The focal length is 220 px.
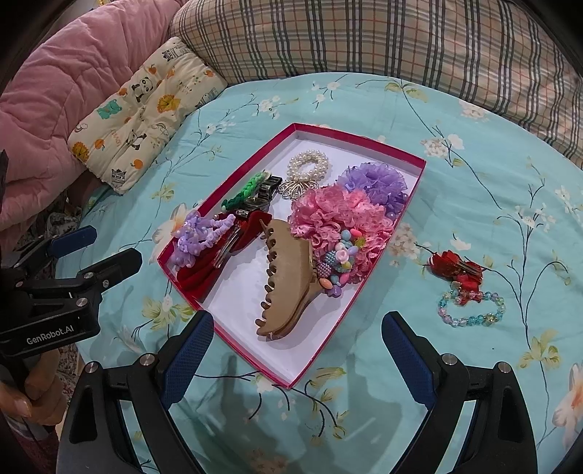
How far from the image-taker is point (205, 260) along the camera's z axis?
0.735 feet

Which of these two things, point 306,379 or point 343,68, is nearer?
point 306,379

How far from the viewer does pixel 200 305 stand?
220 mm

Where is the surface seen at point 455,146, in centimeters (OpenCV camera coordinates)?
(23.9, -15.5, 24.7)

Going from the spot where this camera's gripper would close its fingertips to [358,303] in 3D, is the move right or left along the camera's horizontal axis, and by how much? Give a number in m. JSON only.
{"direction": "right", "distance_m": 0.056}

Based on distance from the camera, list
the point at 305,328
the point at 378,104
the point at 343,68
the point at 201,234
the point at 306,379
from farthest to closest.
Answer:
the point at 343,68
the point at 378,104
the point at 201,234
the point at 305,328
the point at 306,379

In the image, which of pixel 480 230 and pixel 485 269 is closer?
pixel 485 269

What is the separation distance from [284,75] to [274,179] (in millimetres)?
348

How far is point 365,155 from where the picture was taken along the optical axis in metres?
0.280

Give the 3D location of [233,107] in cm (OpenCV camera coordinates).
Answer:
(-13.6, -31.0, 40.6)

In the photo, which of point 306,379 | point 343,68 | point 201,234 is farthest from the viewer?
point 343,68

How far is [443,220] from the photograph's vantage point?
0.222 metres

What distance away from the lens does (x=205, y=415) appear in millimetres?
153

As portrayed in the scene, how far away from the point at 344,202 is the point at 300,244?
0.053 metres

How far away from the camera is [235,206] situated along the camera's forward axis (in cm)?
24.2

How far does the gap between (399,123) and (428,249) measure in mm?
209

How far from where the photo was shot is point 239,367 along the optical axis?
0.176 meters

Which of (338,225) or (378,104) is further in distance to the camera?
(378,104)

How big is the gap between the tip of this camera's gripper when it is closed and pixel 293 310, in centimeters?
4.8

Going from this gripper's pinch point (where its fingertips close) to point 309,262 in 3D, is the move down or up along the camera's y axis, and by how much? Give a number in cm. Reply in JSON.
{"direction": "up", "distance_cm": 2.6}

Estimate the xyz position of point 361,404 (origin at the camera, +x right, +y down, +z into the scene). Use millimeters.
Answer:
(52, 123, 144)

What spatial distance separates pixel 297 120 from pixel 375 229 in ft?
0.848

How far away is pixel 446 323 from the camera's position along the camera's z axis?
6.56 inches

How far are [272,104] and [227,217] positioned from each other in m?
0.290

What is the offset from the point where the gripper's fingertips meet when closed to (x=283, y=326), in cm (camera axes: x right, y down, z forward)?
(-1.1, 2.4, 4.4)

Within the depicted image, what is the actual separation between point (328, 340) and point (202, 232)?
16.3 centimetres

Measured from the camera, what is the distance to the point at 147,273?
25.4 cm
